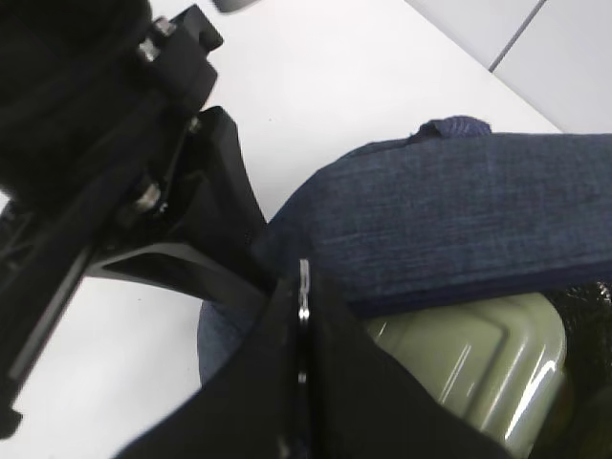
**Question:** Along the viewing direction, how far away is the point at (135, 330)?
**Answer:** 28.2 centimetres.

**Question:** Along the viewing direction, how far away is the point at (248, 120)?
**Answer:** 40.9 centimetres.

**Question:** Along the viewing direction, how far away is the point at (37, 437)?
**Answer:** 24.2 centimetres.

